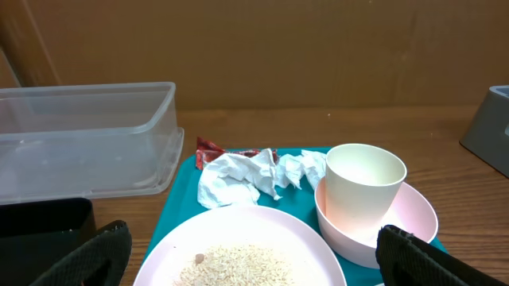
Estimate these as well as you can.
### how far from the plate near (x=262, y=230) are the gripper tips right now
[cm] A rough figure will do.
20 centimeters

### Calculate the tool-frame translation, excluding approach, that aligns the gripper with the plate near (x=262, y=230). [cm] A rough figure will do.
right 1 centimeter, down 14 centimeters

